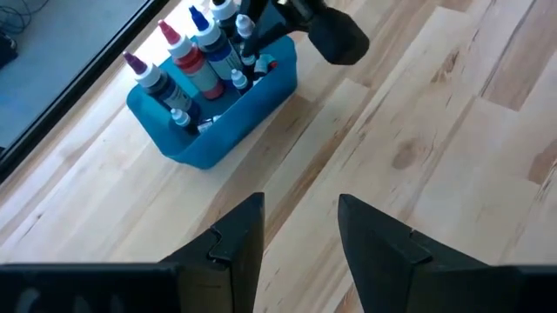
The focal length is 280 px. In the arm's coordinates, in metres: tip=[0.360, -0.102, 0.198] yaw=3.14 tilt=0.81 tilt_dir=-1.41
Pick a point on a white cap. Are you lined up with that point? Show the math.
White cap: pixel (244, 23)
Going straight down, the gripper lands at: (326, 260)
Gap right in the picture ≈ -0.060 m
Gap up in the picture ≈ 0.217 m
Picture right, in the arm's axes = (cos(yaw), sin(yaw)) = (cos(3.14), sin(3.14)) = (-1.000, 0.002)
Picture up, in the arm's axes = (-sin(yaw), cos(yaw)) = (-0.002, -1.000)
Move = gap right × picture right + gap up × picture up = -0.060 × (-1.000, 0.002) + 0.217 × (-0.002, -1.000) = (0.060, -0.217) m
Goal = tip + move = (0.360, -0.102) + (0.060, -0.217) = (0.420, -0.319) m
Distance to move = √(0.060² + (-0.217)²) = 0.225 m
Lined up (within 0.02 m)? 0.225 ≥ 0.02, so no
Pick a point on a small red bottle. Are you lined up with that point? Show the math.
Small red bottle: pixel (190, 62)
Going straight down, the gripper lands at: (326, 260)
Gap right in the picture ≈ -0.134 m
Gap up in the picture ≈ 0.209 m
Picture right, in the arm's axes = (cos(yaw), sin(yaw)) = (cos(3.14), sin(3.14)) = (-1.000, 0.002)
Picture up, in the arm's axes = (-sin(yaw), cos(yaw)) = (-0.002, -1.000)
Move = gap right × picture right + gap up × picture up = -0.134 × (-1.000, 0.002) + 0.209 × (-0.002, -1.000) = (0.134, -0.209) m
Goal = tip + move = (0.360, -0.102) + (0.134, -0.209) = (0.494, -0.311) m
Distance to move = √(0.134² + (-0.209)²) = 0.248 m
Lined up (within 0.02 m)? 0.248 ≥ 0.02, so no
